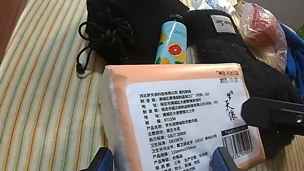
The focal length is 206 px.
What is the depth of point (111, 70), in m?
0.114
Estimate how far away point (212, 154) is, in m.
0.120
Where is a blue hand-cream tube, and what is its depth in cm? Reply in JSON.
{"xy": [172, 40], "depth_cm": 17.5}
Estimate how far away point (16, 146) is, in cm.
11.4
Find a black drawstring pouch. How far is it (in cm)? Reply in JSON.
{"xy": [121, 27], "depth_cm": 15.5}
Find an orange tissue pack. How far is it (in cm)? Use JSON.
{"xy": [181, 130], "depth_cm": 11.6}
